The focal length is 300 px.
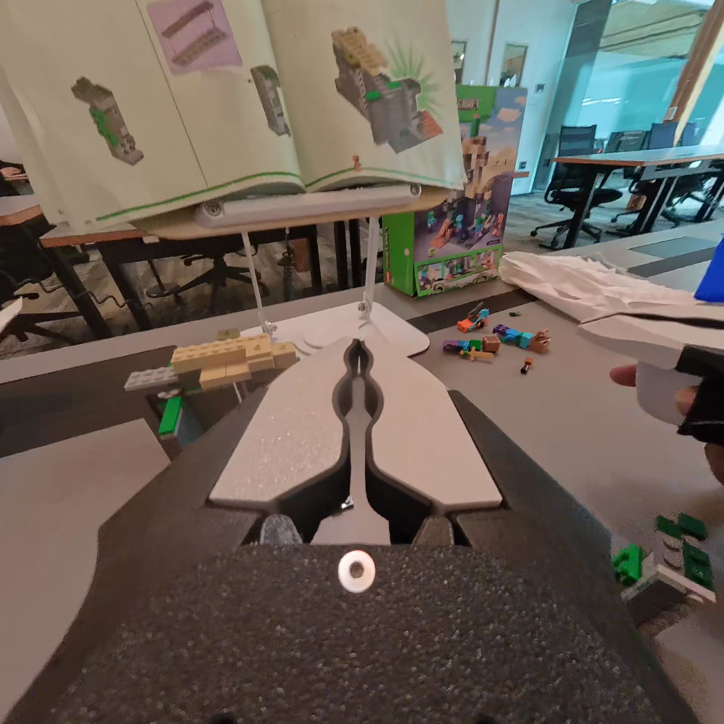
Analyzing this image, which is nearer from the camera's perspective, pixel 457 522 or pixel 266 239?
pixel 457 522

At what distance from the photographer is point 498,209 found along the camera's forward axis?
1.623 ft

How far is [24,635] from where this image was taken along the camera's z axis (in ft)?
0.535

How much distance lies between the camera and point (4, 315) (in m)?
0.311

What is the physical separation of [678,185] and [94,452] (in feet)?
15.776

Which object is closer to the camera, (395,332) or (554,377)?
(554,377)

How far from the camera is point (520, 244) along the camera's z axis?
10.553ft

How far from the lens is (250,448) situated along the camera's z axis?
2.93 inches

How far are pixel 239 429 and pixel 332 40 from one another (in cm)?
33.3

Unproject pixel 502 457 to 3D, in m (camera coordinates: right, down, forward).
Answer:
(0.034, 0.023, 0.074)

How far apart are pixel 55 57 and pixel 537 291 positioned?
1.797ft

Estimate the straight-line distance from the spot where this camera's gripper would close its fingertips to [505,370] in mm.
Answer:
252

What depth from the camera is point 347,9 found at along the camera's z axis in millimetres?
257

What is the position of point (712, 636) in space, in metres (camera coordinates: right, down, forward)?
(0.177, 0.139, 0.154)

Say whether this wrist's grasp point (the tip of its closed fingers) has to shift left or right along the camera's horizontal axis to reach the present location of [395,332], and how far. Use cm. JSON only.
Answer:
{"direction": "right", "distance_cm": 4.6}

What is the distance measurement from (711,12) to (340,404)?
605.4 cm

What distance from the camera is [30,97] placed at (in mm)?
202

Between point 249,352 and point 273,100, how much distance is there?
205mm

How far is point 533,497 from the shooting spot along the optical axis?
0.065m

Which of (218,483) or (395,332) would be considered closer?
(218,483)

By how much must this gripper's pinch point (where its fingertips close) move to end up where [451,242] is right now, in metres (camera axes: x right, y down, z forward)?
(0.141, -0.178, 0.334)

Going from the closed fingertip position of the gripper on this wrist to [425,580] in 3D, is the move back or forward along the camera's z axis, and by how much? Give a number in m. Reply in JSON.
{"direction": "back", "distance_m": 0.096}

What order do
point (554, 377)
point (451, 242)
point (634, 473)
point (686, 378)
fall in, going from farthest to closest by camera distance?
point (451, 242) → point (554, 377) → point (634, 473) → point (686, 378)

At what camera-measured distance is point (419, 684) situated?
38 millimetres

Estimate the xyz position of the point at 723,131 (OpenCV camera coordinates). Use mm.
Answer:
(4932, -3138, 4140)

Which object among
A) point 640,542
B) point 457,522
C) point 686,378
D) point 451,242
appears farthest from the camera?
point 451,242

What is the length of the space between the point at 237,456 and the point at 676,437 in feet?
1.142
